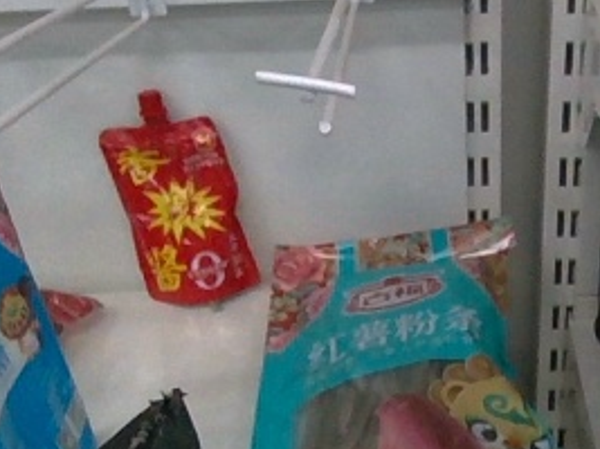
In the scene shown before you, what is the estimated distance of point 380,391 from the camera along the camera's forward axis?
0.587m

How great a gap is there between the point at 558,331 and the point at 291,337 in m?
0.261

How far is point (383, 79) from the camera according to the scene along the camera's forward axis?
707 millimetres

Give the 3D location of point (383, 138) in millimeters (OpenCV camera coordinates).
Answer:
(67, -69, 732)

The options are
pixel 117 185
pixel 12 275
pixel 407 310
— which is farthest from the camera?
pixel 117 185

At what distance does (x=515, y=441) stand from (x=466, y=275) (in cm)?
18.0

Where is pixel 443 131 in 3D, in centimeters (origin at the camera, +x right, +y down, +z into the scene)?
(11.6, -7.5, 72.6)

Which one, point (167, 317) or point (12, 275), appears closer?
point (12, 275)

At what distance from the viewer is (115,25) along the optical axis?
2.280 ft

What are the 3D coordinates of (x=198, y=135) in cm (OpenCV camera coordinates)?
(-7.5, -6.8, 72.8)

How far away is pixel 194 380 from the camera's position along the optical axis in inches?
27.33

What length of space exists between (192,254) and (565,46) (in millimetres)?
341

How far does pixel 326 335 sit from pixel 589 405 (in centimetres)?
21.8

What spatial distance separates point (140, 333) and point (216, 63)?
22.2 centimetres

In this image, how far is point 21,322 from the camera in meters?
0.549

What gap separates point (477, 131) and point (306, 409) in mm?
269

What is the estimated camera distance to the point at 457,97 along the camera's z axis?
2.333 ft

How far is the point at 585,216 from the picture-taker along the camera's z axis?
744 millimetres

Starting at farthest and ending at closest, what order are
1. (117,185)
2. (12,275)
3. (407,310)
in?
(117,185) > (407,310) > (12,275)

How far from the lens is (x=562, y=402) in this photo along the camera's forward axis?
801mm

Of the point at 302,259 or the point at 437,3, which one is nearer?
the point at 437,3

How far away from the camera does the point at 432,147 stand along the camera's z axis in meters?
0.734

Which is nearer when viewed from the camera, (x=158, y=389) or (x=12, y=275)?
(x=12, y=275)
